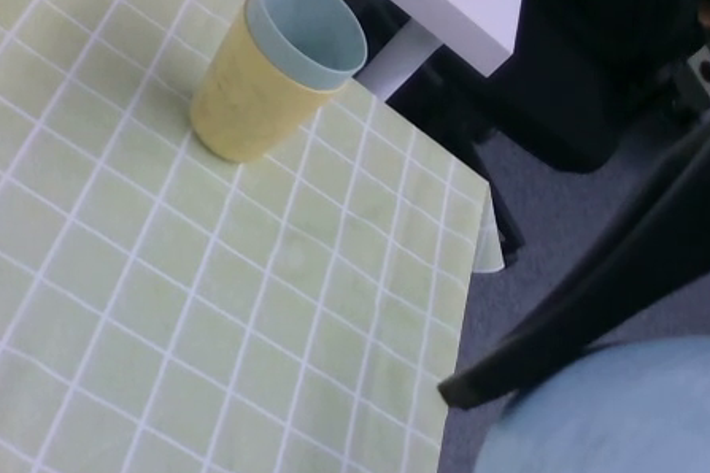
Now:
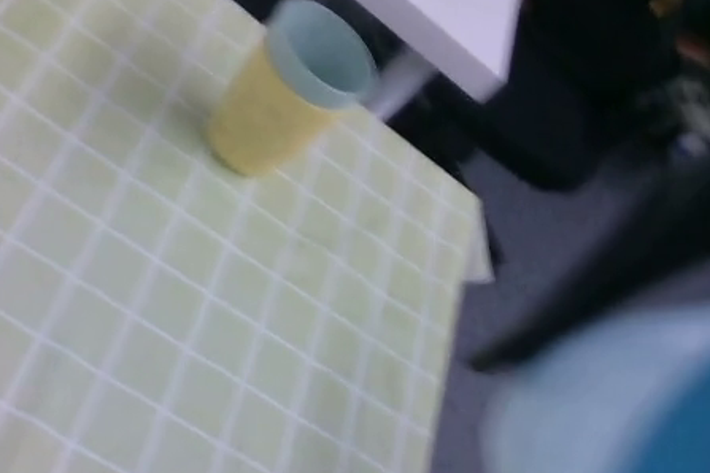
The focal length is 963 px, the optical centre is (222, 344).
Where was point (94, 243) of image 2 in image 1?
[65, 239]
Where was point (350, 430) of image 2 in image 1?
[349, 438]
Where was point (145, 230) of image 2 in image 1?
[122, 224]
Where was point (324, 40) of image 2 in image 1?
[316, 12]
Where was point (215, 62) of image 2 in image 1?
[200, 40]
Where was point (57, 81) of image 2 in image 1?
[25, 63]
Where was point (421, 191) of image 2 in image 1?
[425, 175]
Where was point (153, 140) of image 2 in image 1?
[131, 125]
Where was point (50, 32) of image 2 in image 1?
[17, 9]
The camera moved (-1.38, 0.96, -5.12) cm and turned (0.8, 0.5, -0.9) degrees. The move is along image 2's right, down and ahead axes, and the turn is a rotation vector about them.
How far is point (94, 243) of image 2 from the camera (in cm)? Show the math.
Match in image 1: (65, 239)
Lens distortion: small
With the camera's turn undone = (65, 239) rotated by (-0.8, -0.5, 0.9) degrees = (58, 250)
Disparity in x = 58 - 94 = -36 px
Pixels from centre = 58 - 222 = -164 px
Depth = (focal length * move right - pixels from centre * move ahead) / disparity = (963 * (-1.38) - (-164) * (-5.12)) / (-36) = (-1328.94 - 839.68) / (-36) = -2168.62 / (-36) = 60.2 cm
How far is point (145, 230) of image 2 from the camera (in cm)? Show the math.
Match in image 1: (122, 224)
Lens distortion: small
With the camera's turn undone = (122, 224) rotated by (-0.8, -0.5, 0.9) degrees = (115, 236)
Disparity in x = 115 - 145 = -30 px
Pixels from centre = 115 - 222 = -107 px
Depth = (focal length * move right - pixels from centre * move ahead) / disparity = (963 * (-1.38) - (-107) * (-5.12)) / (-30) = (-1328.94 - 547.84) / (-30) = -1876.78 / (-30) = 62.6 cm
